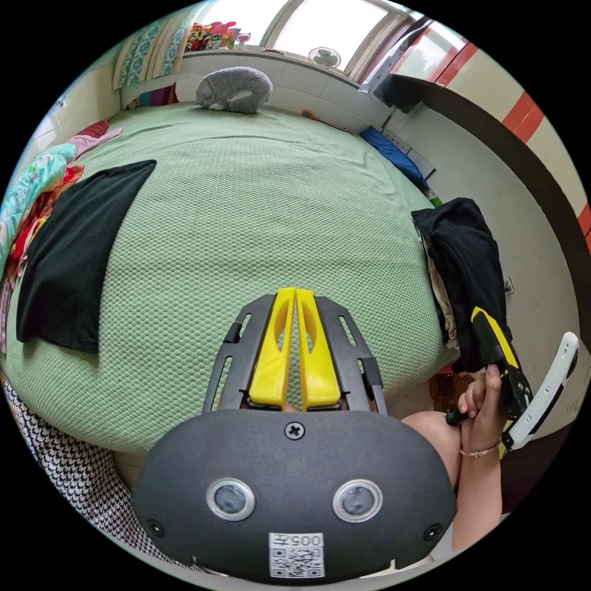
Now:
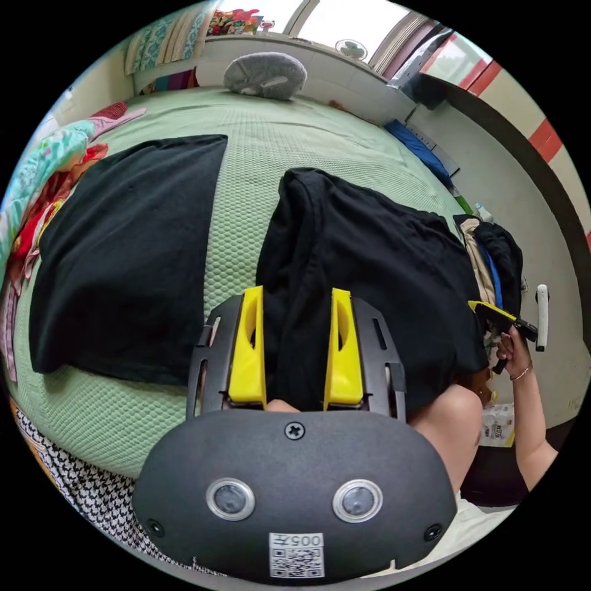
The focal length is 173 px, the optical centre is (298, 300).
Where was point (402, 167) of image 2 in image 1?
[357, 168]
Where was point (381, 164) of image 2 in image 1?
[322, 163]
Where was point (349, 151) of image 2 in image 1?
[284, 154]
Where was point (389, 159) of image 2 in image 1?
[341, 160]
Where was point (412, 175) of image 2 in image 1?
[368, 175]
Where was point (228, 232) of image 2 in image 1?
[126, 243]
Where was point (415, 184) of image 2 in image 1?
[366, 181]
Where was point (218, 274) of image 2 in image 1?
[113, 275]
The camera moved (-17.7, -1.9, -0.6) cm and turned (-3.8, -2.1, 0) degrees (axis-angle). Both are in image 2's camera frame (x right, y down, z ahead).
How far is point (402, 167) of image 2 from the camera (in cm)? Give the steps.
Same point in image 1: (357, 168)
Lens distortion: too large to triangulate
Depth by eye ~ 49.1 cm
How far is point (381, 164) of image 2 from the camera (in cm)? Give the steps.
Same point in image 1: (322, 163)
Lens distortion: too large to triangulate
Depth by eye ~ 41.5 cm
